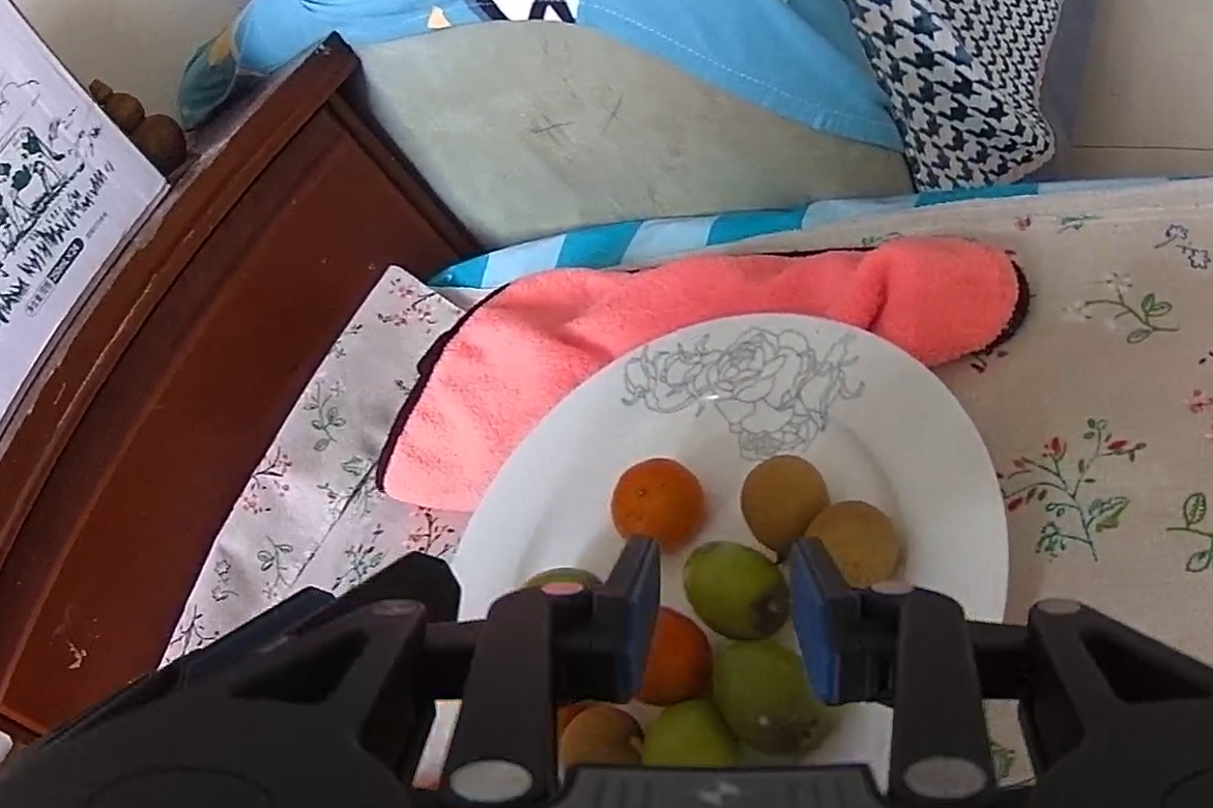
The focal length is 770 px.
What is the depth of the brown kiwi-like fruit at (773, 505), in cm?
22.8
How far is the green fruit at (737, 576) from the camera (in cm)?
22.7
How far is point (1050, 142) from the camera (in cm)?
50.5
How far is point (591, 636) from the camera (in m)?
0.094
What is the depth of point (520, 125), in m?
0.417
